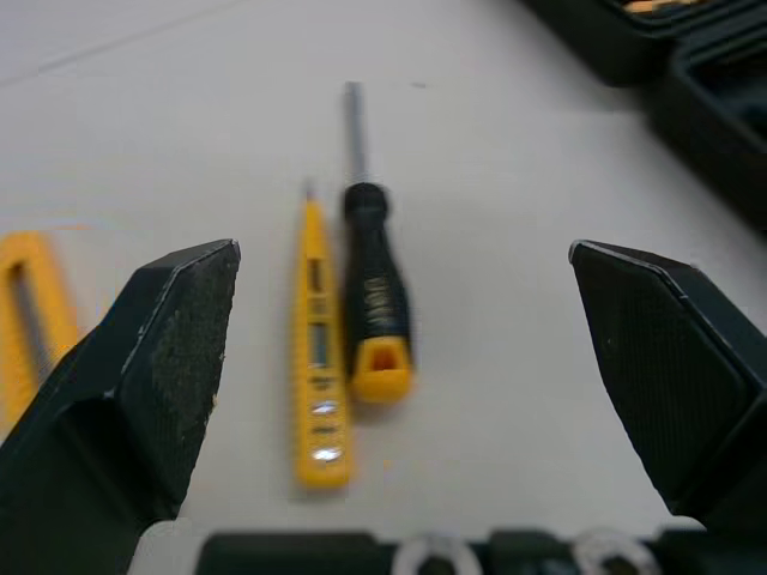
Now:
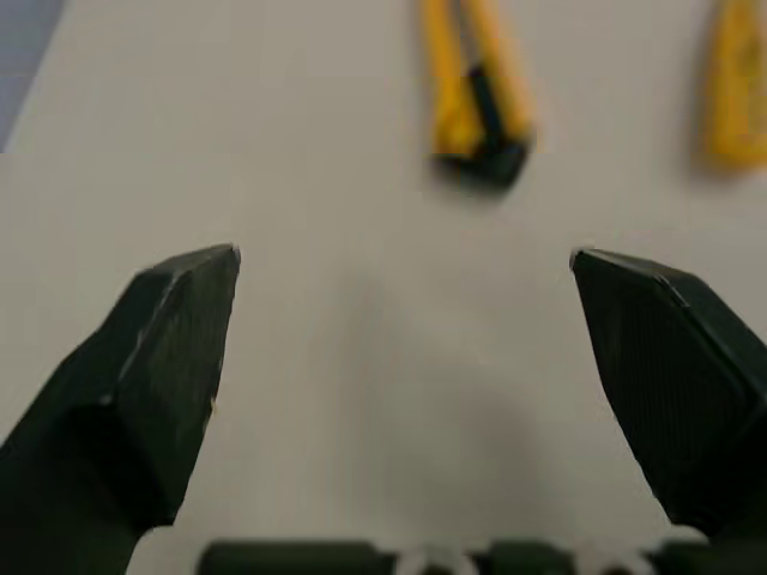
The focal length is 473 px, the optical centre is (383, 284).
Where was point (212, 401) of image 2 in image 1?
on the gripper
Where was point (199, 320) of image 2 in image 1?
on the gripper
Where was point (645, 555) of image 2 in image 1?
on the gripper
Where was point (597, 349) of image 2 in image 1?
on the gripper
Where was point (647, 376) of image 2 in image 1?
on the gripper
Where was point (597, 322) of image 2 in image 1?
on the gripper
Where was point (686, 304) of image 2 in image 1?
on the gripper
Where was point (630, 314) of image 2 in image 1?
on the gripper
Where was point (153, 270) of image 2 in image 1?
on the gripper
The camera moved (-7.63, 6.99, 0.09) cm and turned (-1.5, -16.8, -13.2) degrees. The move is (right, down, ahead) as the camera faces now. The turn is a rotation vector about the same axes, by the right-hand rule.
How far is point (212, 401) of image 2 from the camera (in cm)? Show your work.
In image 1: it moves with the camera, so can't triangulate
Depth ≈ 8.3 cm
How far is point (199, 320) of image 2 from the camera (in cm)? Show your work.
In image 1: it moves with the camera, so can't triangulate
Depth ≈ 7.5 cm
